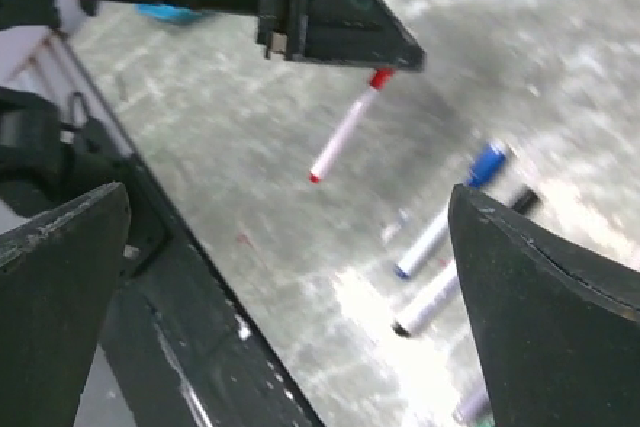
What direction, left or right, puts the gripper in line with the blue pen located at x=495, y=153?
Right
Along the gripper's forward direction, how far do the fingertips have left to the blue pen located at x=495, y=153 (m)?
Roughly 0.141 m
